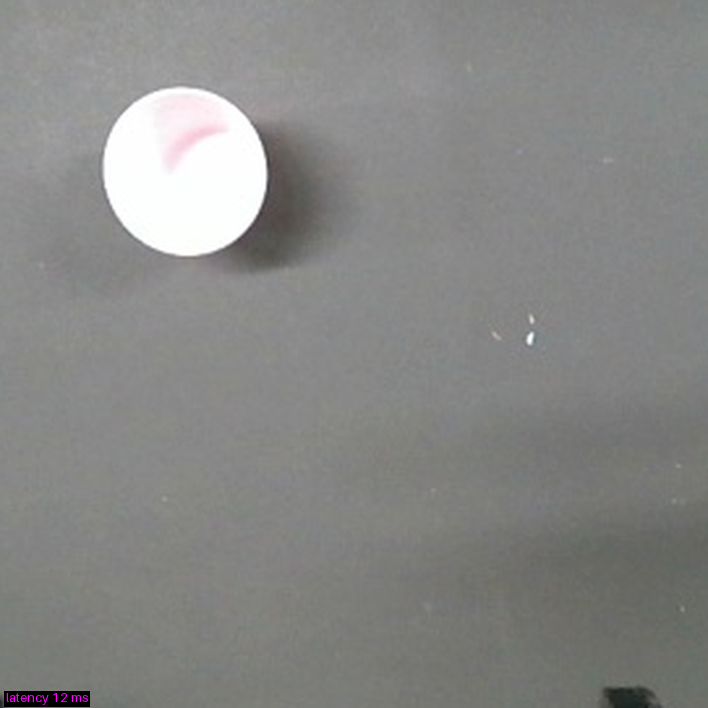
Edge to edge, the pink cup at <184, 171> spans 0.077 m.
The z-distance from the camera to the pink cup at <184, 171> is 0.510 m.
